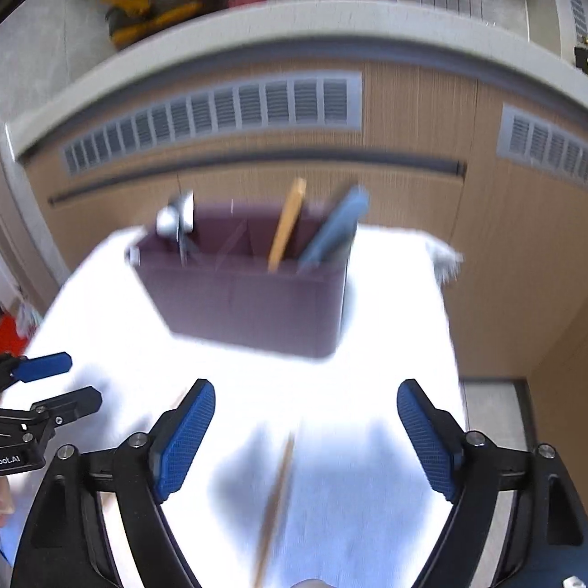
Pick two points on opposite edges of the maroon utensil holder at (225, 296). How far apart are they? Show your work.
True span: about 12.5 cm
Opposite edges: (228, 343), (246, 204)
Span in the image = sqrt((246 - 228)^2 + (343 - 204)^2) = 140 px
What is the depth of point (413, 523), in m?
0.139
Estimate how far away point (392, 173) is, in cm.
33.5
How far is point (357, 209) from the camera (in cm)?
16.3
